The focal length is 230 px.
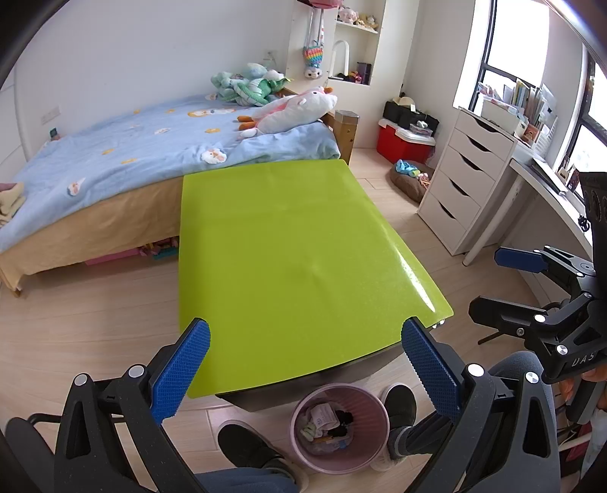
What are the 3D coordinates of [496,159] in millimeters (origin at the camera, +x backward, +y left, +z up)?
(-673, -801, 409)

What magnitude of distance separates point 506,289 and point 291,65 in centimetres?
190.8

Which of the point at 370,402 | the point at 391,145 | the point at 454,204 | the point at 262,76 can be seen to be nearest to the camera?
the point at 370,402

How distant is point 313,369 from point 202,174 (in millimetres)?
579

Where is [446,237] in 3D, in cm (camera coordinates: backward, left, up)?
(-107.5, -74.1, 10.1)

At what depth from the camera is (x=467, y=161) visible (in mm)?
838

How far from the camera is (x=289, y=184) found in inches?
23.25

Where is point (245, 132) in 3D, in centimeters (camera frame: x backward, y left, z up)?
(-67.8, 20.2, 41.5)

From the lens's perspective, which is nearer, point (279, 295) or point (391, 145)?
point (279, 295)

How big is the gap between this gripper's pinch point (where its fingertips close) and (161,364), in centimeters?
8.2

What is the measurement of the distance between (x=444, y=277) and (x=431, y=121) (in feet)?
4.248

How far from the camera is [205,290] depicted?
0.359m

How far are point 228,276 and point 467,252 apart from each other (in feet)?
4.062

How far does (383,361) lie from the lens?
1.570ft

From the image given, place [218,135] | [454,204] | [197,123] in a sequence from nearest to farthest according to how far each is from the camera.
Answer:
[218,135] → [197,123] → [454,204]

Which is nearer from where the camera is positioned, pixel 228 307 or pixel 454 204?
pixel 228 307

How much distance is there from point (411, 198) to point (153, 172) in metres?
1.389

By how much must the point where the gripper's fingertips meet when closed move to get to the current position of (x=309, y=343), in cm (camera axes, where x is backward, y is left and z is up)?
(-19.1, -0.4, -8.9)

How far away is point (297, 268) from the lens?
0.411 meters

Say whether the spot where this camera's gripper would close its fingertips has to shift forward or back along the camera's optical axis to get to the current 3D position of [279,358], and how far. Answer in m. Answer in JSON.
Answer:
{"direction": "forward", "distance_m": 0.170}

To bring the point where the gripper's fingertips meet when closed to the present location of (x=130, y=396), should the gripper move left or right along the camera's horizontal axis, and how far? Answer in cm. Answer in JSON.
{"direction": "left", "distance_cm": 5.9}

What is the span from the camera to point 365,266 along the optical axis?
0.433 m

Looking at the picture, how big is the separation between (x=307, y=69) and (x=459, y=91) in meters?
1.131

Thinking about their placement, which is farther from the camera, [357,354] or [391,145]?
[391,145]

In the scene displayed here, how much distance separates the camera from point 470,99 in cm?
117.1

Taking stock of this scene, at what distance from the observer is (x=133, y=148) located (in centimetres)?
69.3

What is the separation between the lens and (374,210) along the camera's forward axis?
22.53 inches
